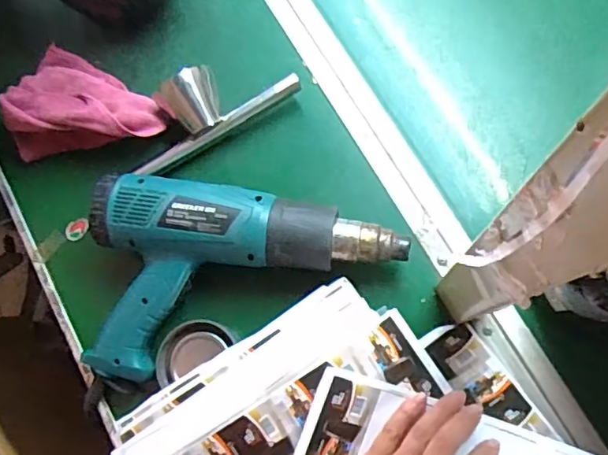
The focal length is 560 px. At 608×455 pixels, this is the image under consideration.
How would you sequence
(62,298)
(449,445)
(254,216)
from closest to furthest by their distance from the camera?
1. (449,445)
2. (254,216)
3. (62,298)

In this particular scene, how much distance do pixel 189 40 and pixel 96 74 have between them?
0.102 m

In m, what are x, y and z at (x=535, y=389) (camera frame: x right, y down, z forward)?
(0.203, 0.143, 0.488)

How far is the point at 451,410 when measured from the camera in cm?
45.3

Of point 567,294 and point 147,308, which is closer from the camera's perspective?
point 567,294

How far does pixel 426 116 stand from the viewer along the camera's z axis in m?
0.560

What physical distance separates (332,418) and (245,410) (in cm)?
7.1

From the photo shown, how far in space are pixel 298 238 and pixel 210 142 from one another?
0.148 metres

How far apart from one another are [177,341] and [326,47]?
329 mm

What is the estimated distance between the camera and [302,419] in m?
0.460

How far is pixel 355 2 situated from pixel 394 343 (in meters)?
0.361

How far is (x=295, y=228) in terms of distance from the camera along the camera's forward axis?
0.482 metres

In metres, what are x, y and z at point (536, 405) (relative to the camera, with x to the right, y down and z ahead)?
(0.203, 0.156, 0.485)

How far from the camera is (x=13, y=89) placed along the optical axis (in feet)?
1.838

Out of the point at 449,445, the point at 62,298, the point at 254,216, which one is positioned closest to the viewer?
the point at 449,445

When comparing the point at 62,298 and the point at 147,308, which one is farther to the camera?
the point at 62,298

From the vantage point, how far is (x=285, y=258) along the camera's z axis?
1.609ft

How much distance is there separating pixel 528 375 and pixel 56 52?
572 millimetres

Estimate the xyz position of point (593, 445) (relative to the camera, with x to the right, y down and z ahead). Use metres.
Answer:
(0.248, 0.187, 0.473)

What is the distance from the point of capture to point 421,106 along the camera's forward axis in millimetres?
564

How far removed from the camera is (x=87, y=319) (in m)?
0.602

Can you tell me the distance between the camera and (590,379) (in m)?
0.473

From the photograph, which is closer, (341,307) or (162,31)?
(341,307)
